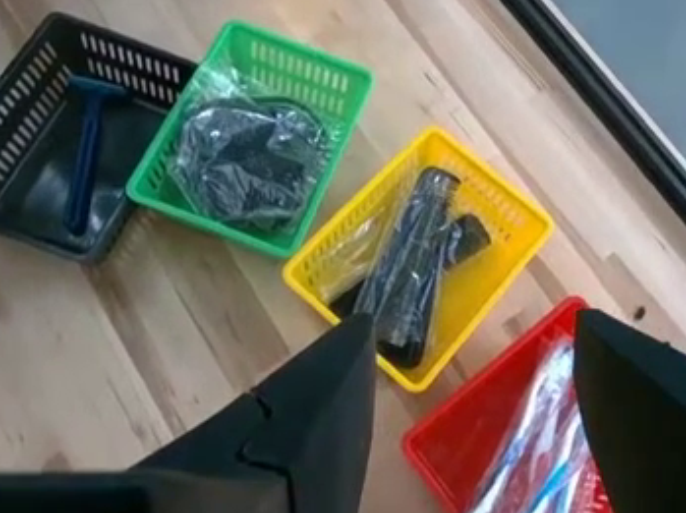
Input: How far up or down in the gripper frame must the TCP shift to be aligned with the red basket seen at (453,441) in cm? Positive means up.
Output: -21.8
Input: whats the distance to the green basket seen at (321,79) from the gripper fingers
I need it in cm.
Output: 39.1
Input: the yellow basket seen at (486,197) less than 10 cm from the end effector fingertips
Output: no
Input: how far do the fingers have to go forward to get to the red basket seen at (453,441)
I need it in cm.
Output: 23.9
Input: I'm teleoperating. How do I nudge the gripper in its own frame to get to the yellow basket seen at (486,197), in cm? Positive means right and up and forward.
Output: 3.4, -8.5, 33.7
